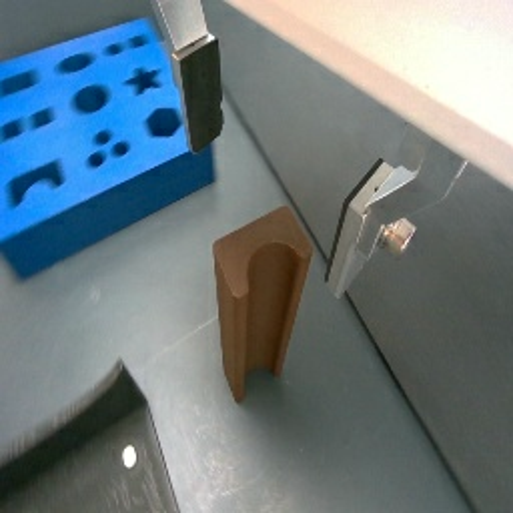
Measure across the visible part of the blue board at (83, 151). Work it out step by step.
Real size: about 23.2 cm
Endpoints: (38, 51), (119, 230)
Size in pixels = sqrt((119 - 38)^2 + (230 - 51)^2) = 196 px
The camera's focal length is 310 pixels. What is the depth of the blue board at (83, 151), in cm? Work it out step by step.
Depth = focal length * real size / size in pixels = 310 * 23.2 / 196 = 36.7 cm
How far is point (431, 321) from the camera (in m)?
0.268
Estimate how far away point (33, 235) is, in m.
0.298
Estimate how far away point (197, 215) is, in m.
0.366
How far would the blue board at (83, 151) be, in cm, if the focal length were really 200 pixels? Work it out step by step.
Depth = focal length * real size / size in pixels = 200 * 23.2 / 196 = 23.7 cm
